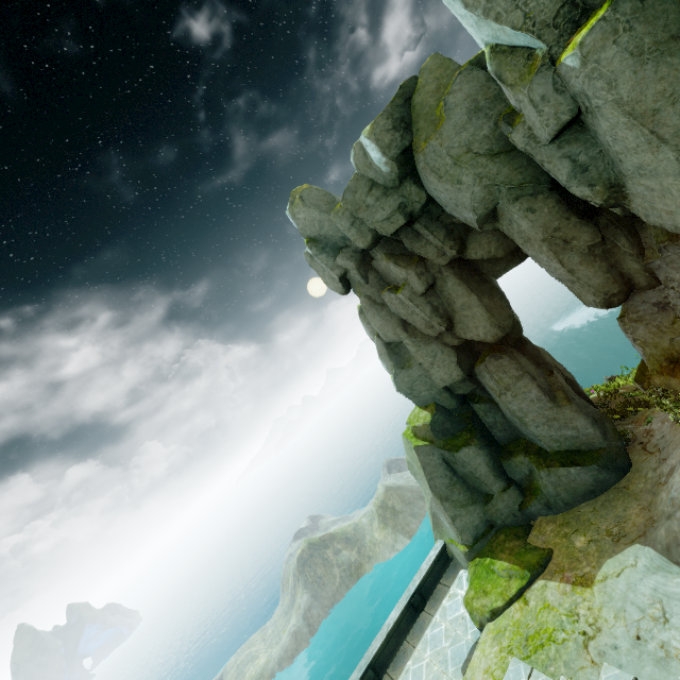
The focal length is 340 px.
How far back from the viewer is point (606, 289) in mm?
9695

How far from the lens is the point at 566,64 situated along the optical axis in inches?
243

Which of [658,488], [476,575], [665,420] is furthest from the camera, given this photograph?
[476,575]

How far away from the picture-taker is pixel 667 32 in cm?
534

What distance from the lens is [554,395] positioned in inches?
594

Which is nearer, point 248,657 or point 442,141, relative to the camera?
point 442,141

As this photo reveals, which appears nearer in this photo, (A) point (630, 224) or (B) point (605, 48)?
(B) point (605, 48)

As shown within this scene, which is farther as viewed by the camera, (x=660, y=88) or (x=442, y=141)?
(x=442, y=141)

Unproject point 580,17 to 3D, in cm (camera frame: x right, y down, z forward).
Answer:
(435, -582, 614)

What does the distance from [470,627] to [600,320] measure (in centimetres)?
8521

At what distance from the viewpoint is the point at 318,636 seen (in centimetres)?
4253

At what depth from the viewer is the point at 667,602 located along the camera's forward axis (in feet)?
30.6

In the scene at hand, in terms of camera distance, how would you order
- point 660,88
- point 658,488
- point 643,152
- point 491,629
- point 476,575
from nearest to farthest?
1. point 660,88
2. point 643,152
3. point 658,488
4. point 491,629
5. point 476,575

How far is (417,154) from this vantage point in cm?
1059

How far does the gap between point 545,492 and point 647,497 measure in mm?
3550

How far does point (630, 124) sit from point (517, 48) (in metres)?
2.83

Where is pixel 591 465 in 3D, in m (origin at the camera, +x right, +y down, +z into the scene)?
(10.16, 5.09, 13.75)

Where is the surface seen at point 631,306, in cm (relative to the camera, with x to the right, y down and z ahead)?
(864, -99, 1007)

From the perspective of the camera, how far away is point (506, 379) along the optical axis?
618 inches

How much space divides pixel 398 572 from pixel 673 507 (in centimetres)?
3887

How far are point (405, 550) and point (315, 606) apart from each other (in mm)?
14752

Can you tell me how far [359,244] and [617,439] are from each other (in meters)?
13.6

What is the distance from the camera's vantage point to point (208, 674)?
75.5 metres
